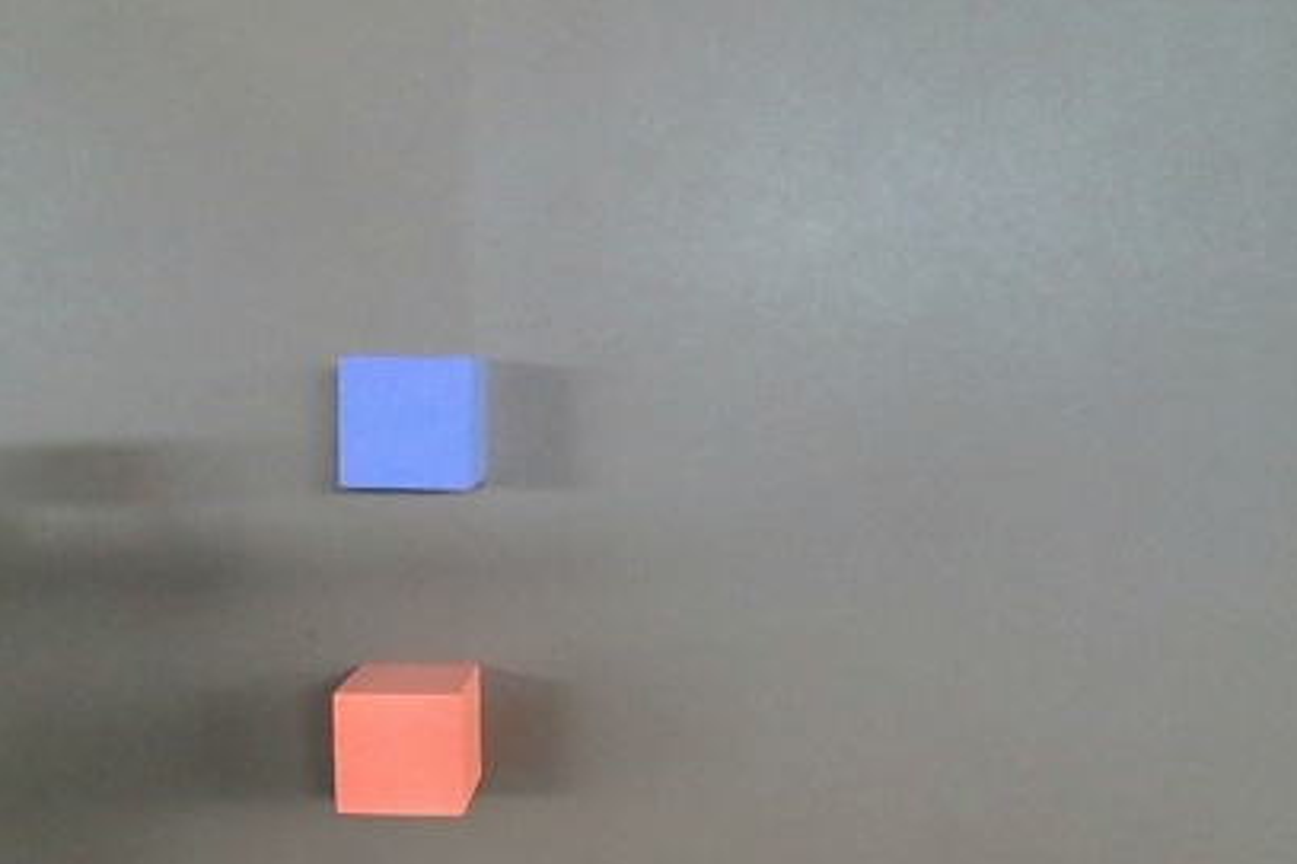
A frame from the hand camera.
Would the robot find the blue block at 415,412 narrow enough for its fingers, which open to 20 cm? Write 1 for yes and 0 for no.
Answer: 1
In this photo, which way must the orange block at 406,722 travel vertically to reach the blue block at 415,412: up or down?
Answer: Up
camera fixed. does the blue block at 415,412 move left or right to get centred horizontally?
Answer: Right
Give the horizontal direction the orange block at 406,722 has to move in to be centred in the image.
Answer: Right
